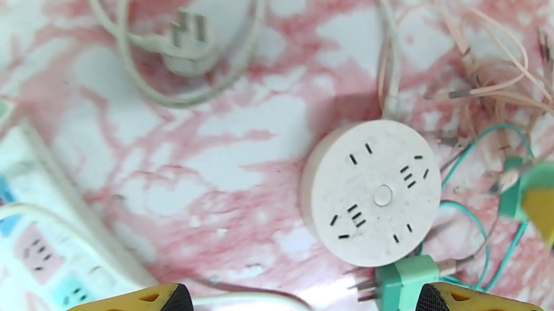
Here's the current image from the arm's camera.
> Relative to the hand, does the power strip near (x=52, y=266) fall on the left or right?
Left.
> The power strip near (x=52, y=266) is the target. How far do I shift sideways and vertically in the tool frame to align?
Left 15.4 centimetres / down 5.9 centimetres.
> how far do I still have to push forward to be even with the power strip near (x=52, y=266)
Approximately 4.3 centimetres.
